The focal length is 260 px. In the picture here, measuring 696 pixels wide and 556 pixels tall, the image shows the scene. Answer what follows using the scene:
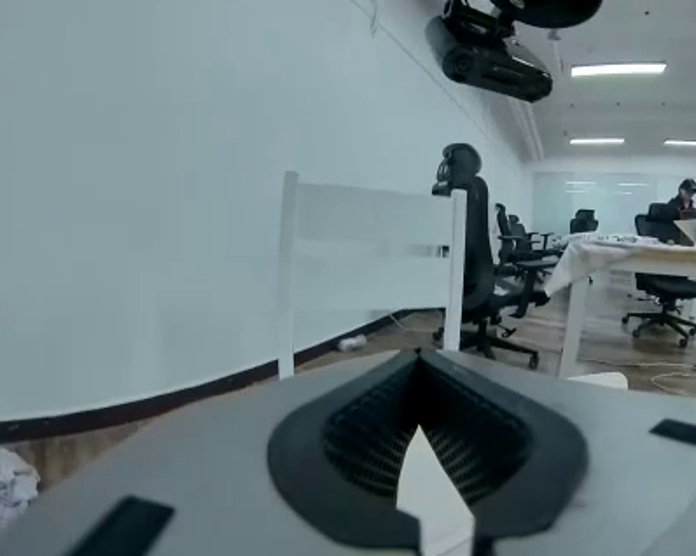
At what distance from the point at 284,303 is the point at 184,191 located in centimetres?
68.2

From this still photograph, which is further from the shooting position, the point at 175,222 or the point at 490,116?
the point at 490,116

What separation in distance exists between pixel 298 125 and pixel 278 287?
930mm

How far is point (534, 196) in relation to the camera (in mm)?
4162

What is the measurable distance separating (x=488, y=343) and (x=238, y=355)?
3.852 ft

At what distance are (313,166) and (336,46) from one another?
0.677 meters

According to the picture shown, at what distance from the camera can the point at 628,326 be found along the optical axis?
1407mm

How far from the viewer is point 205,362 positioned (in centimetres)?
103.3

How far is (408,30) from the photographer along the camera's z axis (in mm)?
1390

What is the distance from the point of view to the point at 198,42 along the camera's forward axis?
27.21 inches

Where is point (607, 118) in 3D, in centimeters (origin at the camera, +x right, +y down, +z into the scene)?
(496.1, -298.4, 294.8)

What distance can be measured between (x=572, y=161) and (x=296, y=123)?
5.373 metres

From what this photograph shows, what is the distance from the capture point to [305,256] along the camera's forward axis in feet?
1.503

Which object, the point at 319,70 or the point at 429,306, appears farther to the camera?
the point at 319,70

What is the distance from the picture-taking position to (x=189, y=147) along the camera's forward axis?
0.814m

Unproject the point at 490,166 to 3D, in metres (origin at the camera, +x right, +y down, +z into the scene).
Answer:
(2.014, -1.569, 3.184)

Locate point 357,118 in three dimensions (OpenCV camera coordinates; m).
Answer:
(0.022, -0.878, 1.304)

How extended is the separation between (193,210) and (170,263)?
0.194 meters

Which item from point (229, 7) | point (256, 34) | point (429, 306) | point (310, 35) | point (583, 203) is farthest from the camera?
point (583, 203)

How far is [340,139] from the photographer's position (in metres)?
1.260

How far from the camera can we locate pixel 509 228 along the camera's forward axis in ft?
10.032

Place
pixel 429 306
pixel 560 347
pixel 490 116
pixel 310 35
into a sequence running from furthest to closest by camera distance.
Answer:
pixel 490 116
pixel 560 347
pixel 310 35
pixel 429 306

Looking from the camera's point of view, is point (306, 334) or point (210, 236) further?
point (306, 334)
